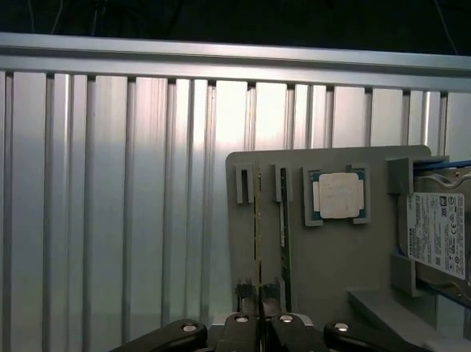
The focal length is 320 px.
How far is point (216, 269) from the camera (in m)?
0.320
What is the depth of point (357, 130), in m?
0.322
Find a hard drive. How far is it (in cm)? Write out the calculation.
Pixel: (446, 242)
Edges: (449, 168), (449, 297)
Size in pixels = 297 − 168 = 129 px
Real size ≈ 10.1 cm
Depth = focal length × real size / size in pixels = 320 × 10.1 / 129 = 25.1 cm
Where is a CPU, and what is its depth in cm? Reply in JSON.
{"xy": [338, 197], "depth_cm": 30.0}
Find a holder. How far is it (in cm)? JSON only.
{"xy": [331, 265], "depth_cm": 31.5}
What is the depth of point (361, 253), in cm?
31.6
